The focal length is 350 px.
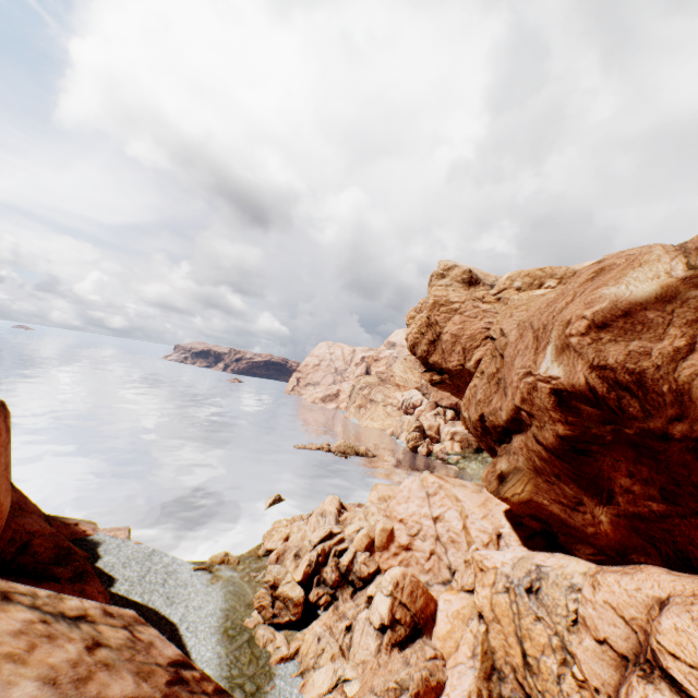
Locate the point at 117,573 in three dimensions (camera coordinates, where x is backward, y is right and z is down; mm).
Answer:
(-24281, -16124, 15593)

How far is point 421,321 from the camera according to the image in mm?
59969

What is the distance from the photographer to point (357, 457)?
71.6 metres

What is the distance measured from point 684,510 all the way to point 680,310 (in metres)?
8.41

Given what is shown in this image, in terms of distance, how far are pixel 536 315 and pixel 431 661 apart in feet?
65.7

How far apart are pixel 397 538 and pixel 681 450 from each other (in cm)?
2000

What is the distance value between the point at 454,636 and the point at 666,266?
22.4m

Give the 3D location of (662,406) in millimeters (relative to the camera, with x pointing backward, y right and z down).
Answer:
(-13055, 11729, 2142)

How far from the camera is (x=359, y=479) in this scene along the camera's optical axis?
191 feet

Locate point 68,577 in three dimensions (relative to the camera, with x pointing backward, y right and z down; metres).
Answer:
(-19.69, -15.84, 12.89)

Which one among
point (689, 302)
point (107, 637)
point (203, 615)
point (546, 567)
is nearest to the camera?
point (107, 637)

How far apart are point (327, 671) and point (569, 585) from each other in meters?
14.1

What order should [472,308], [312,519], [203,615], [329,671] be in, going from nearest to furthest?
1. [329,671]
2. [203,615]
3. [312,519]
4. [472,308]

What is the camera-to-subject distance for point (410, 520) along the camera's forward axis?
89.8 feet

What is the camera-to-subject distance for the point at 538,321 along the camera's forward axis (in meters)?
18.3

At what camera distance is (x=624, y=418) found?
1409cm

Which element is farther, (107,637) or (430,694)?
(430,694)

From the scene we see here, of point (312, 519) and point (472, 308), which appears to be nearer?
point (312, 519)

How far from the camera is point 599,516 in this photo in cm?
1636

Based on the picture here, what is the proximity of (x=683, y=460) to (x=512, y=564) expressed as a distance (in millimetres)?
11018

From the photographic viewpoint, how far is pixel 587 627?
15.7m

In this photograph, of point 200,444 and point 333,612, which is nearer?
point 333,612

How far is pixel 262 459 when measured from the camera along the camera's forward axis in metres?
59.8
